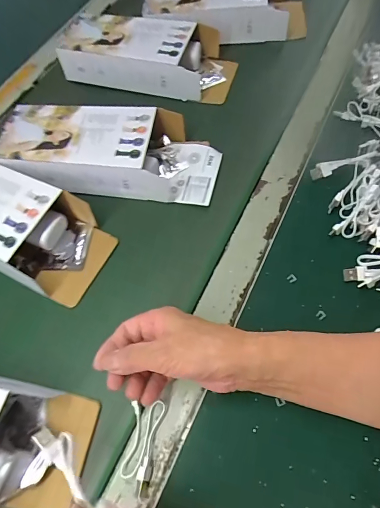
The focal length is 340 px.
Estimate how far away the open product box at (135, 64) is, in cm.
52.6
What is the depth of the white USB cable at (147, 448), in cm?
29.5
